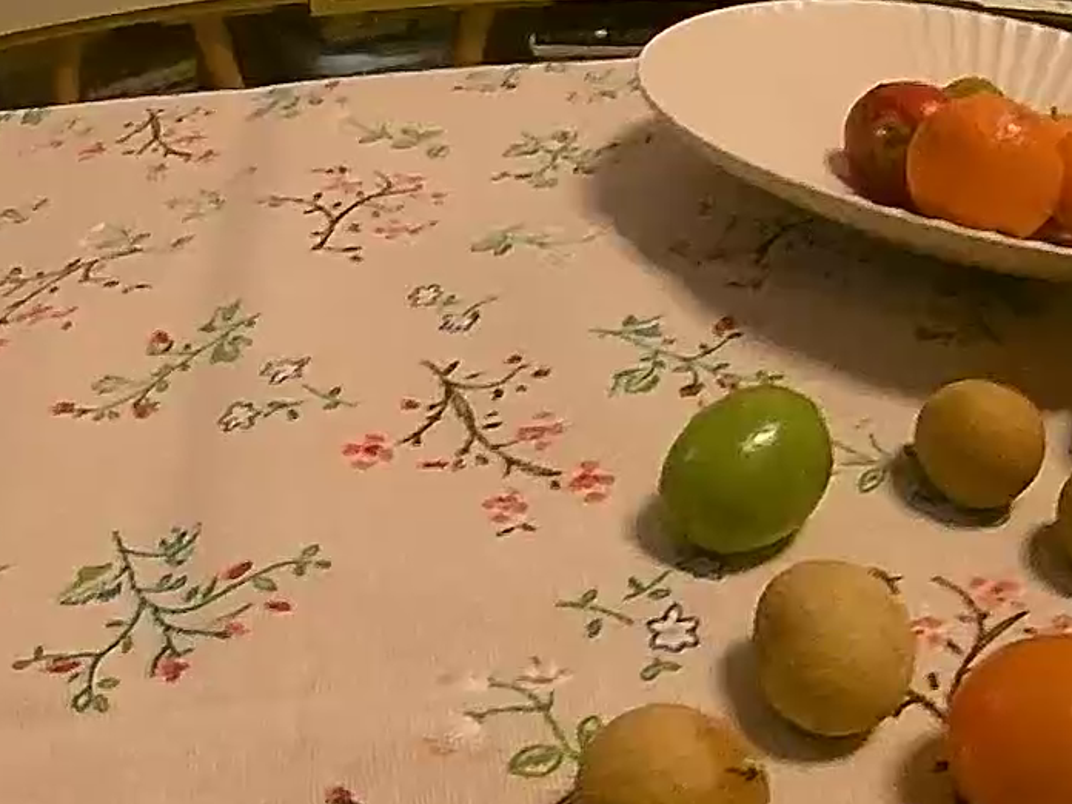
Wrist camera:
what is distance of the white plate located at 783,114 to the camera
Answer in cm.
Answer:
33.4
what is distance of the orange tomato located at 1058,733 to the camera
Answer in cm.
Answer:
15.1
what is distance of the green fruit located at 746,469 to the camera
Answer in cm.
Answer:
20.0
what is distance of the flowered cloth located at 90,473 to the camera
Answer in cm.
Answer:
22.4
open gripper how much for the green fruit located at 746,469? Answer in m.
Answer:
0.028
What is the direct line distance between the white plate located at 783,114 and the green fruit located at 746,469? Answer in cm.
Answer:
18.5
